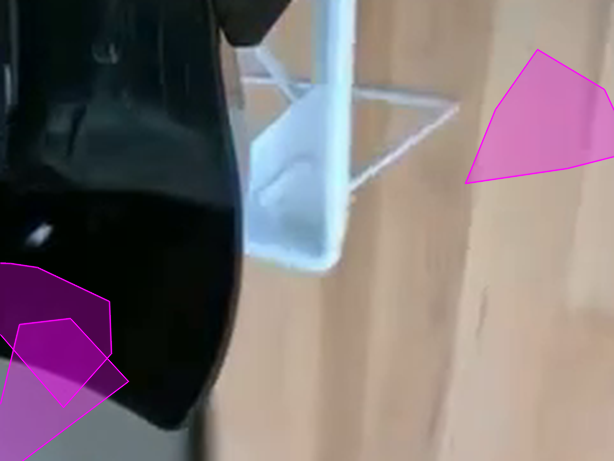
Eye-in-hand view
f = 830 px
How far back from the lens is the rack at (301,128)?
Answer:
Around 24.0 centimeters
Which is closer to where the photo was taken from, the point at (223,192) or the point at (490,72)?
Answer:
The point at (223,192)
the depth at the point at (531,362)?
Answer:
Around 40.3 centimeters
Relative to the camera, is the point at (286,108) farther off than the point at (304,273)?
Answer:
No
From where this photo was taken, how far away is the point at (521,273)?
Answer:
Around 38.7 centimeters
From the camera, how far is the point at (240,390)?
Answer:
Around 49.4 centimeters
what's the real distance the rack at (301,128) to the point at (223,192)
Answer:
Around 11.7 centimeters
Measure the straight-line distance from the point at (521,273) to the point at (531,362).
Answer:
Around 4.6 centimeters
